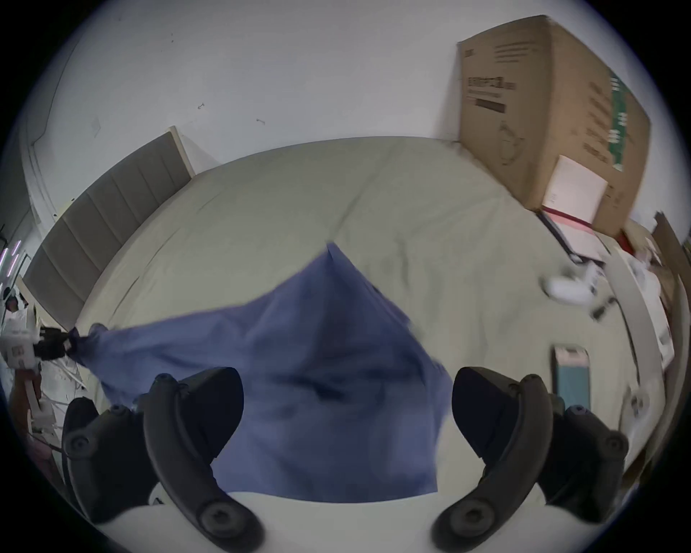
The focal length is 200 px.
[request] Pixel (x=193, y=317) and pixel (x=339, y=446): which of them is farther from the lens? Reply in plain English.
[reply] Pixel (x=193, y=317) is farther.
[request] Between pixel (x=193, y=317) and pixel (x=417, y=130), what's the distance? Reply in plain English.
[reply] roughly 1.021 metres
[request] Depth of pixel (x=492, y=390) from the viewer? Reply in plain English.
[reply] Maybe 0.061 metres.
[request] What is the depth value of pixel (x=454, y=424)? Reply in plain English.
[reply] It's roughly 0.136 metres from the lens.
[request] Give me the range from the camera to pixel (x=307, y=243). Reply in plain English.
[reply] 0.312 metres, roughly.
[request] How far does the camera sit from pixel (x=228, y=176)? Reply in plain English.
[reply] Maybe 0.675 metres.
